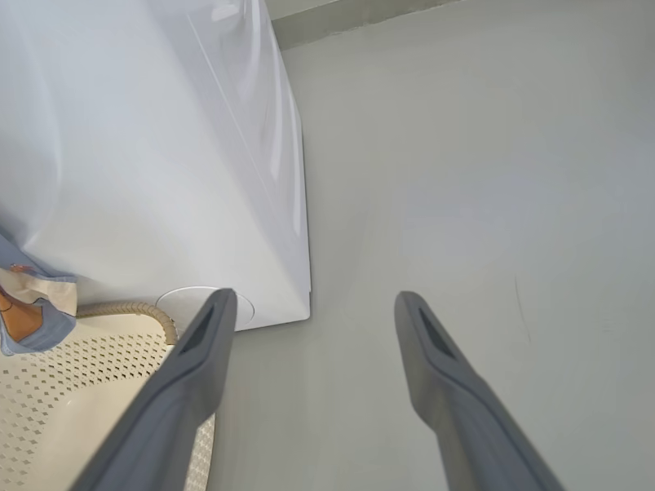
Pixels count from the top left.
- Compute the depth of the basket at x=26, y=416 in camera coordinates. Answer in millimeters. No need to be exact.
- 454 millimetres
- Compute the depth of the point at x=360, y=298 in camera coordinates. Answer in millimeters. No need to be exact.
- 488 millimetres
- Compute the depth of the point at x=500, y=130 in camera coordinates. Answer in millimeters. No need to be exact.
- 593 millimetres
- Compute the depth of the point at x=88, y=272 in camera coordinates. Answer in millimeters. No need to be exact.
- 363 millimetres
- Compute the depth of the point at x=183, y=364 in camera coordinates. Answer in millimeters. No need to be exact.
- 72 millimetres
